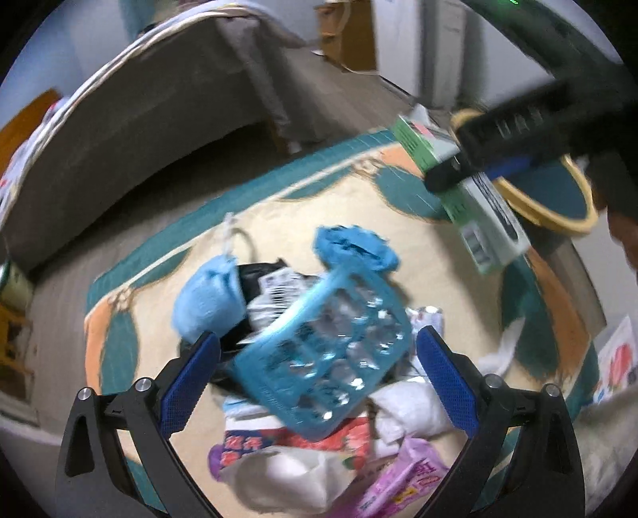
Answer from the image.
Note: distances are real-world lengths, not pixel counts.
I'm wondering how far the spot at [418, 433] is from the spot at [472, 120].
0.164 meters
I'm wondering how far the spot at [416, 362] is from the spot at [161, 327].
0.226 meters
I'm wondering how far the spot at [481, 254] is from the spot at [423, 253].
0.078 meters
If I'm looking through this camera, how far away is the spot at [423, 253]?
0.200 meters
distance from camera to the spot at [169, 219]?
0.623 meters
I'd like the distance from the camera to the spot at [416, 362].
0.149 meters
What's the range from the camera to the spot at [418, 433]?
0.112 meters
